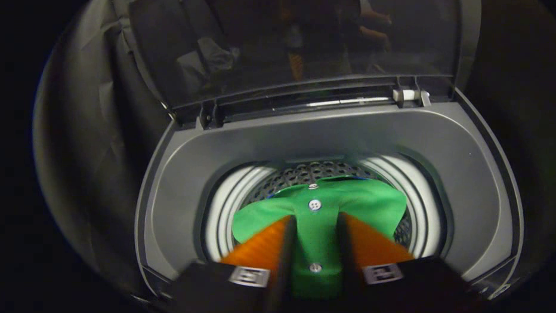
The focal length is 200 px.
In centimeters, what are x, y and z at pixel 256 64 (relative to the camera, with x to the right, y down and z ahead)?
(-2.6, -10.5, 17.9)

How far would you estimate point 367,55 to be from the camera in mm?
149

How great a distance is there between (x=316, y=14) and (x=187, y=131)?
0.672ft

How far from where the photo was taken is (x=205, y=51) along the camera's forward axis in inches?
6.66

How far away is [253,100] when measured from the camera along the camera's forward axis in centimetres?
21.3

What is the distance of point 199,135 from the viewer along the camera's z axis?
0.213m

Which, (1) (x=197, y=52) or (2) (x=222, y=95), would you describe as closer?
(1) (x=197, y=52)

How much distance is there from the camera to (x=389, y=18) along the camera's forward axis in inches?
4.31

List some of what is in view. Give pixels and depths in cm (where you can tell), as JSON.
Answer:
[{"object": "tinted lid", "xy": [299, 20], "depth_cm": 13.3}, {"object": "green garment", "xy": [317, 217]}, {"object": "washing machine", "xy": [333, 152]}, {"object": "perforated drum", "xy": [310, 174]}]

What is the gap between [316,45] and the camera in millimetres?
152

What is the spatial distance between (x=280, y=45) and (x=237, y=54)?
0.152ft

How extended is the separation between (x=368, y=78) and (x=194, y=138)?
206mm

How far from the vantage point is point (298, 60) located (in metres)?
0.169

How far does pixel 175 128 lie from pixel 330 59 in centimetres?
21.4

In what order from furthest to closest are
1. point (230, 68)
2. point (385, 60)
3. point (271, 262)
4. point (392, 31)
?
1. point (230, 68)
2. point (385, 60)
3. point (392, 31)
4. point (271, 262)

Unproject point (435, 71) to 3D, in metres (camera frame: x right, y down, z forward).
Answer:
(0.164, -0.103, 0.138)

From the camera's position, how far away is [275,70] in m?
0.182

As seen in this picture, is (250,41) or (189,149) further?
(189,149)
